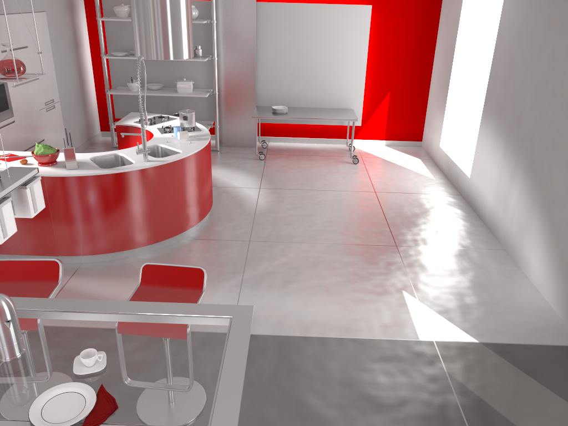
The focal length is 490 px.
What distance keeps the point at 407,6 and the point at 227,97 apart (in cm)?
310

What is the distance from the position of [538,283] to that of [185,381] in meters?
3.61

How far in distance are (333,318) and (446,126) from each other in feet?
14.6

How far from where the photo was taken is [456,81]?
274 inches

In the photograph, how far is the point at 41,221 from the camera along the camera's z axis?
4324mm

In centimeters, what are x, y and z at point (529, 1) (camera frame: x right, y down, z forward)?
(233, -201, 467)

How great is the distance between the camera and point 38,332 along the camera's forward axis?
2.06 meters

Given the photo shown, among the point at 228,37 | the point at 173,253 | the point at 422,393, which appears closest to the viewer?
the point at 422,393

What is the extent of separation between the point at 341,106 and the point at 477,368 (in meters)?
5.27

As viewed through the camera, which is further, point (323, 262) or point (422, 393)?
point (323, 262)

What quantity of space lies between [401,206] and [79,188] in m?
3.63

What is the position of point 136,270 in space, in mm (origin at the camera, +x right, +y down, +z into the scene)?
(-1330, 524, 4444)

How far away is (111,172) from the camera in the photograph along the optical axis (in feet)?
14.0

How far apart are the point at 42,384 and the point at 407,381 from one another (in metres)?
2.29

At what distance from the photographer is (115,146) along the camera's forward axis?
7.85 metres

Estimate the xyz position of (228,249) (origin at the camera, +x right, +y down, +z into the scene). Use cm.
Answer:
(-55, 36, 486)

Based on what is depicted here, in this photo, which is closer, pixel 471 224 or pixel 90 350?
pixel 90 350

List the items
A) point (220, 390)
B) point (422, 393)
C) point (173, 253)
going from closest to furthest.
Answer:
point (220, 390) → point (422, 393) → point (173, 253)

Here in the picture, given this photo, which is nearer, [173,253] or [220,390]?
[220,390]

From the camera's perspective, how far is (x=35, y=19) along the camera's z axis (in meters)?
6.21

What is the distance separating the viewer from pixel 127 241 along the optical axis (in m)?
4.56

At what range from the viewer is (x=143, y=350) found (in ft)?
6.46

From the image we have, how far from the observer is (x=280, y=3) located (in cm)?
726
